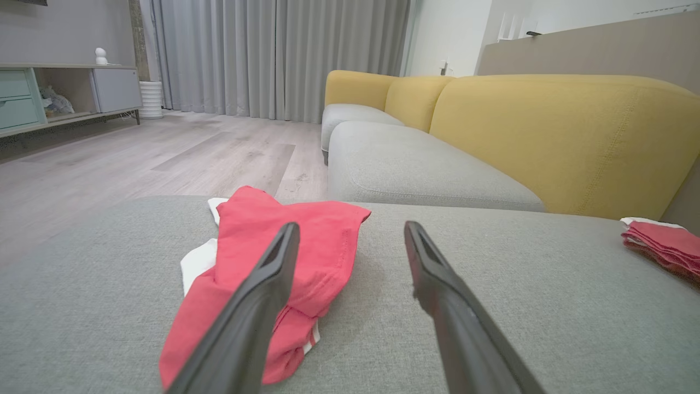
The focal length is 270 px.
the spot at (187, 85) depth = 323.5 centimeters
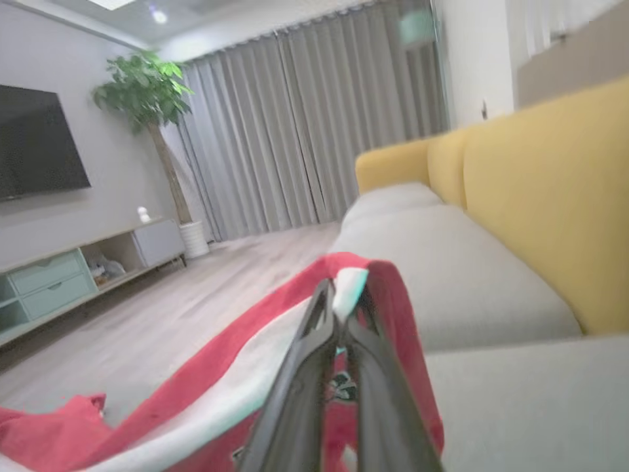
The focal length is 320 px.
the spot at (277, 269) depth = 233.7 centimeters
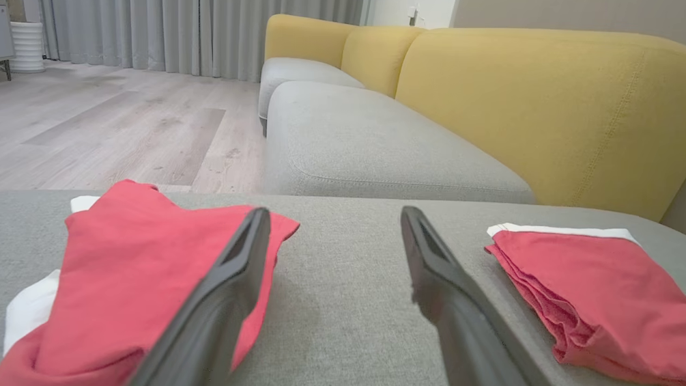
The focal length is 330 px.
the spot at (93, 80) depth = 246.2 centimeters
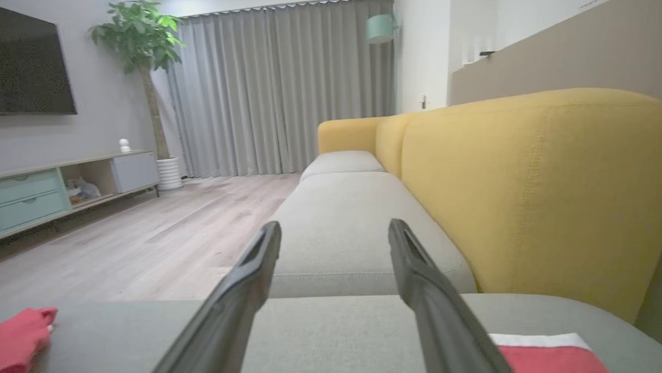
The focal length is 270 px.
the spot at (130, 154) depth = 245.9 centimeters
